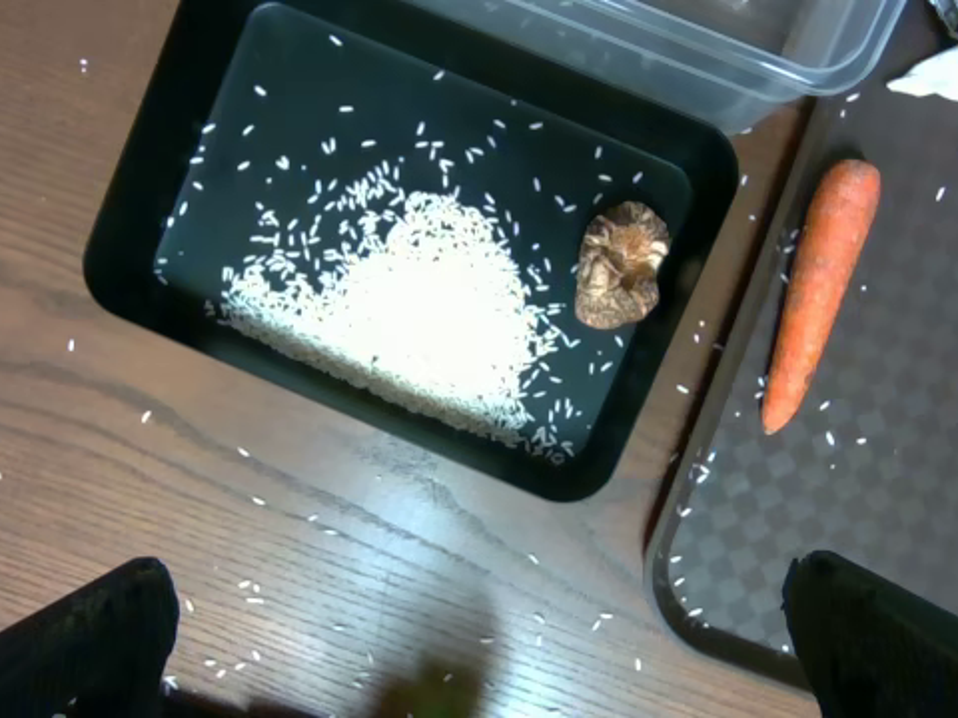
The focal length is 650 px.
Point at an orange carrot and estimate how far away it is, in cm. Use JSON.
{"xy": [843, 208], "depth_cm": 30.2}
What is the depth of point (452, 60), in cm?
32.6
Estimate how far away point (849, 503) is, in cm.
33.1
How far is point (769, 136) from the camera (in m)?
0.327
